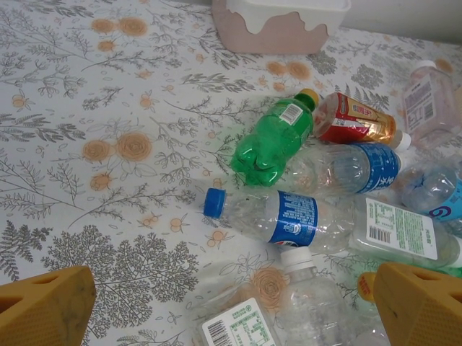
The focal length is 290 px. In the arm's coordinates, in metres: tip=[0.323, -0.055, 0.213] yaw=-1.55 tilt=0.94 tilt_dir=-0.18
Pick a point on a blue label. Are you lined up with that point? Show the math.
Blue label: at (297, 218)
Spot straight below the gripper: (180, 303)
Offset right in the image ≈ 0.107 m
Offset up in the image ≈ 0.077 m
Image right, in the arm's axes = (cos(yaw), sin(yaw)) = (cos(-1.55), sin(-1.55)) = (0.021, -1.000)
Image up, in the arm's axes = (-sin(yaw), cos(yaw)) = (1.000, 0.021)
Move = offset right × image right + offset up × image up = 0.107 × (0.021, -1.000) + 0.077 × (1.000, 0.021) = (0.079, -0.105) m
Goal = tip + move = (0.323, -0.055) + (0.079, -0.105) = (0.402, -0.160) m
Distance to move = √(0.079² + (-0.105)²) = 0.131 m
Lined up (within 0.02 m)? 0.131 ≥ 0.02, so no
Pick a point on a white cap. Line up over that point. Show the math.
White cap: at (296, 259)
Spot straight below the gripper: (180, 303)
Offset right in the image ≈ 0.108 m
Offset up in the image ≈ 0.039 m
Image right, in the arm's axes = (cos(yaw), sin(yaw)) = (cos(-1.55), sin(-1.55)) = (0.021, -1.000)
Image up, in the arm's axes = (-sin(yaw), cos(yaw)) = (1.000, 0.021)
Move = offset right × image right + offset up × image up = 0.108 × (0.021, -1.000) + 0.039 × (1.000, 0.021) = (0.041, -0.107) m
Goal = tip + move = (0.323, -0.055) + (0.041, -0.107) = (0.364, -0.162) m
Distance to move = √(0.041² + (-0.107)²) = 0.115 m
Lined up before moving (within 0.02 m)? 0.115 ≥ 0.02, so no
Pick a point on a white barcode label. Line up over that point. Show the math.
White barcode label: at (241, 326)
Spot straight below the gripper: (180, 303)
Offset right in the image ≈ 0.050 m
Offset up in the image ≈ -0.019 m
Image right, in the arm's axes = (cos(yaw), sin(yaw)) = (cos(-1.55), sin(-1.55)) = (0.021, -1.000)
Image up, in the arm's axes = (-sin(yaw), cos(yaw)) = (1.000, 0.021)
Move = offset right × image right + offset up × image up = 0.050 × (0.021, -1.000) + (-0.019) × (1.000, 0.021) = (-0.018, -0.050) m
Goal = tip + move = (0.323, -0.055) + (-0.018, -0.050) = (0.305, -0.105) m
Distance to move = √((-0.018)² + (-0.050)²) = 0.053 m
Lined up before moving (within 0.02 m)? 0.053 ≥ 0.02, so no
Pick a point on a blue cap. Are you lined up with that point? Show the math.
Blue cap: at (215, 197)
Spot straight below the gripper: (180, 303)
Offset right in the image ≈ 0.026 m
Offset up in the image ≈ 0.097 m
Image right, in the arm's axes = (cos(yaw), sin(yaw)) = (cos(-1.55), sin(-1.55)) = (0.021, -1.000)
Image up, in the arm's axes = (-sin(yaw), cos(yaw)) = (1.000, 0.021)
Move = offset right × image right + offset up × image up = 0.026 × (0.021, -1.000) + 0.097 × (1.000, 0.021) = (0.098, -0.024) m
Goal = tip + move = (0.323, -0.055) + (0.098, -0.024) = (0.421, -0.079) m
Distance to move = √(0.098² + (-0.024)²) = 0.101 m
Lined up (within 0.02 m)? 0.101 ≥ 0.02, so no
